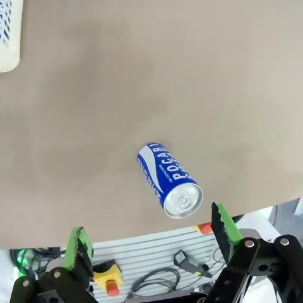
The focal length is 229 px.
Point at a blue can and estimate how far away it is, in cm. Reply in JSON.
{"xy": [168, 180], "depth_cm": 27.4}
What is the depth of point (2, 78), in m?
0.256
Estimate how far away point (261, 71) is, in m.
0.379
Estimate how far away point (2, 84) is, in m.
0.259
